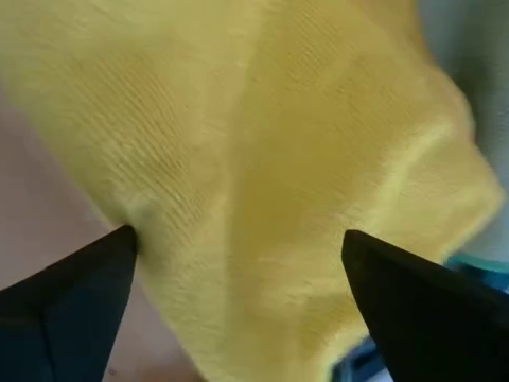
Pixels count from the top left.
How much more forward travel do the fingers need to be level with the yellow towel near (274,170) (cm)?
=> 4.0
in the cam frame, jaws up or down toward the yellow towel near (274,170)
=> up
Relative to the gripper, how far over to the left or right is the yellow towel near (274,170) (cm)?
=> right 1.6
